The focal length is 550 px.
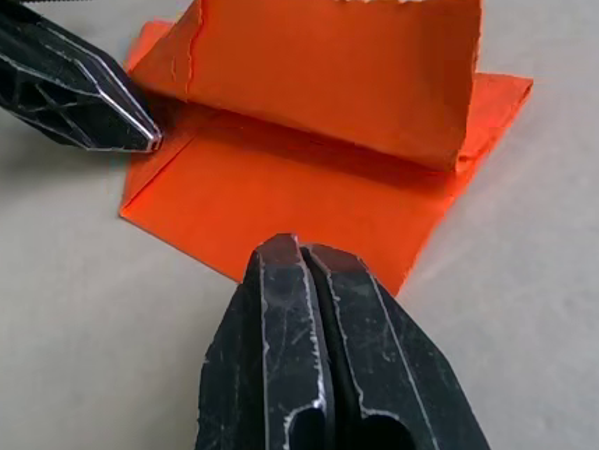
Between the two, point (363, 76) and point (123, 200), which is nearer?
point (363, 76)

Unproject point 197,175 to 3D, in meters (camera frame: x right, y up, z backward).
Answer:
(-0.027, 0.013, -0.143)

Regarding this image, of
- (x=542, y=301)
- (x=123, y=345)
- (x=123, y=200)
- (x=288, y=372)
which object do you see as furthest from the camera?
(x=123, y=200)

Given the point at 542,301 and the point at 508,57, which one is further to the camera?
the point at 508,57

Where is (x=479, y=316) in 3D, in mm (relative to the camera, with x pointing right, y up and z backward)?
(32, -16, -101)

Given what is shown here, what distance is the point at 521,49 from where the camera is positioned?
13.1cm

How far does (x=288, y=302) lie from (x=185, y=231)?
6.8 centimetres

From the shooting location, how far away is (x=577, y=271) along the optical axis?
10.1cm

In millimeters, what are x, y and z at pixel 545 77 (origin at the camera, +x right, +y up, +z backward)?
(56, 34, -125)

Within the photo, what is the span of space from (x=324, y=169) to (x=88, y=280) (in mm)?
66

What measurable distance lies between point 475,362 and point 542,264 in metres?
0.023

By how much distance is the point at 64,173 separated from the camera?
6.51 inches

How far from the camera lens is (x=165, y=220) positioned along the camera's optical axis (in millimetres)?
138

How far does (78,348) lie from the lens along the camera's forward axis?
0.409 ft

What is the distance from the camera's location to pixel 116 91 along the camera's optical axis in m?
0.143

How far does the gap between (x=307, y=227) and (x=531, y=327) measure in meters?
0.049

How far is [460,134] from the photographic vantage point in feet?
0.367

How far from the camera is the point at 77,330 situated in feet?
0.419

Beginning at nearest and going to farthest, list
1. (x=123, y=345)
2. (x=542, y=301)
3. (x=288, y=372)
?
(x=288, y=372)
(x=542, y=301)
(x=123, y=345)

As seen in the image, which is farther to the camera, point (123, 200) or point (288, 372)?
point (123, 200)

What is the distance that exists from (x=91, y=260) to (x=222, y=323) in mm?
79

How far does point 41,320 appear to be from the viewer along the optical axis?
0.438ft

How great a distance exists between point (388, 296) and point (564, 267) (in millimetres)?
44
